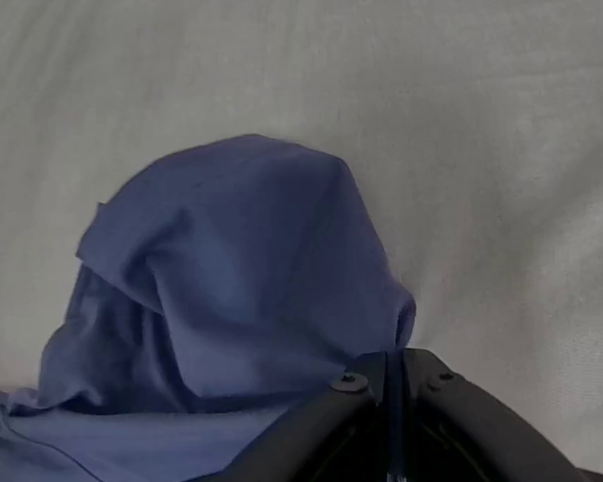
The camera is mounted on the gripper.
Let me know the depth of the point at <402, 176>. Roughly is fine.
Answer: 167 millimeters
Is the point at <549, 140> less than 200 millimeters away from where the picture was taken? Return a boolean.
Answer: true
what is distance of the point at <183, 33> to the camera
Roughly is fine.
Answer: 217 millimeters
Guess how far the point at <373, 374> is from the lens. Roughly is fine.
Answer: 98 millimeters
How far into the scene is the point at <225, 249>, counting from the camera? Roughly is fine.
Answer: 147 millimeters
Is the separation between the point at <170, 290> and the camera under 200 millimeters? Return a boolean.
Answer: true
